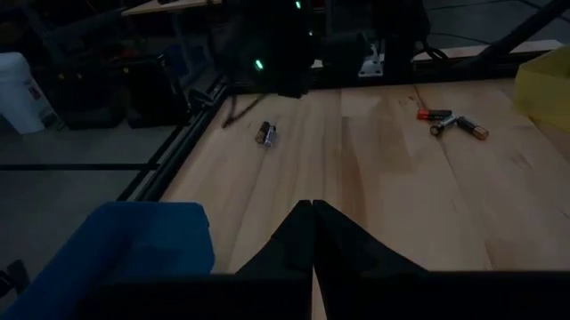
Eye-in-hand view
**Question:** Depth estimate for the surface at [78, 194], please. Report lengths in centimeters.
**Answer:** 180.3

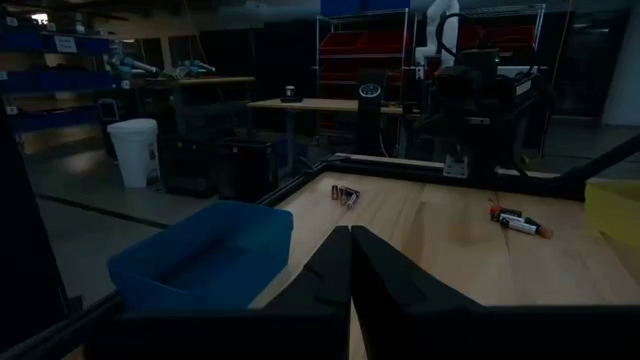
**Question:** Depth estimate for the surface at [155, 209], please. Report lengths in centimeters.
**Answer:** 265.1

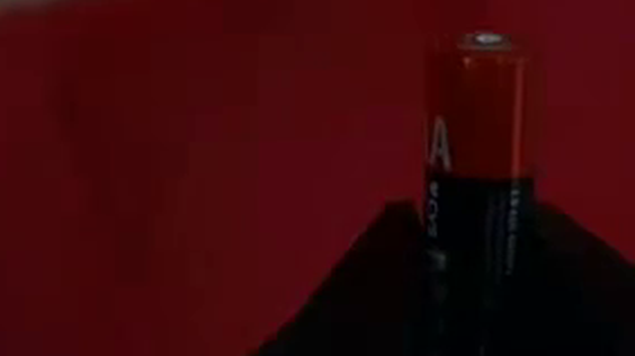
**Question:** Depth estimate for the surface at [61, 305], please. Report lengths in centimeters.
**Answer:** 18.4

